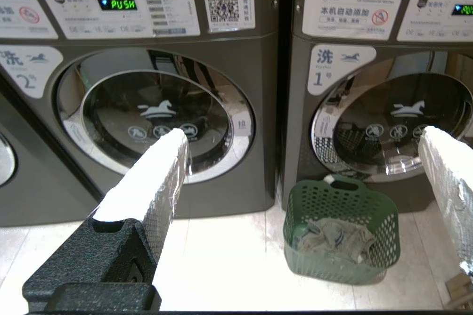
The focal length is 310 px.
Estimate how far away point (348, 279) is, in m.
1.125
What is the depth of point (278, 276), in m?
1.201
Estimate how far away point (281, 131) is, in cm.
106.4
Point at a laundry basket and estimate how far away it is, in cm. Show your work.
Location: (341, 199)
Edges: (334, 281), (352, 179)
Apparent size = sqrt((352 - 334)^2 + (281 - 179)^2) = 104 px
True size: about 38.5 cm
Distance from the camera = focal length * true size / apparent size = 310 * 38.5 / 104 = 114.8 cm
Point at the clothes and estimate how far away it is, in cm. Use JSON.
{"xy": [331, 240], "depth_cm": 120.3}
